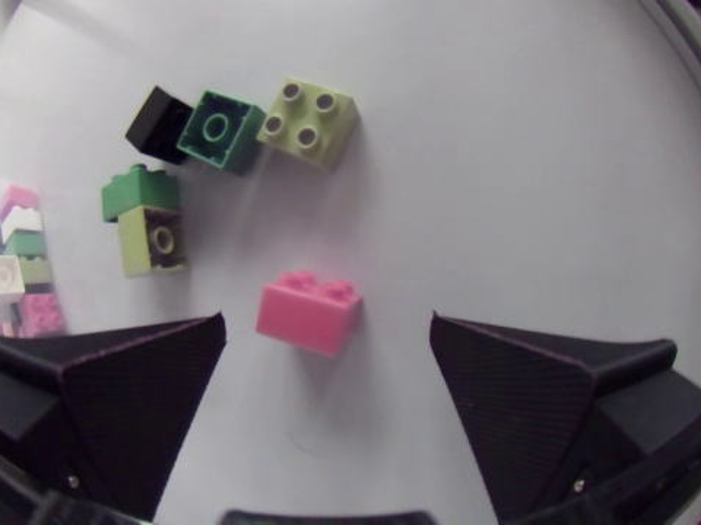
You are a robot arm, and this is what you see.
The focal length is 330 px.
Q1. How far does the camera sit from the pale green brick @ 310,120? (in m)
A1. 0.122

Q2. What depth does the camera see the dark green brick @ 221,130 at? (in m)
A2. 0.135

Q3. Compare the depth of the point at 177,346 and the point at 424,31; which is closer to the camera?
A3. point at 177,346

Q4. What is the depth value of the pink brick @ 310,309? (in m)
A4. 0.113

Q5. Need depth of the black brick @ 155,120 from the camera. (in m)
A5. 0.124

